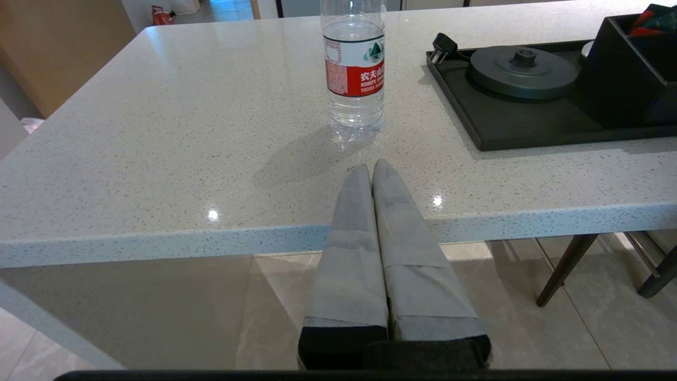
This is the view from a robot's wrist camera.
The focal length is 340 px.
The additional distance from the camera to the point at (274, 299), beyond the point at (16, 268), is 95.9 centimeters.
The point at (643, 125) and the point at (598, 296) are 110.1 centimeters apart.
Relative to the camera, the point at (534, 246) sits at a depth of 136.7 centimeters.
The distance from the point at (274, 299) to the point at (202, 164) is 103.8 centimeters.
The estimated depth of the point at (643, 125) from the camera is 37.9 centimeters.
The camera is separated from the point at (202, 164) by 39.2 centimeters.
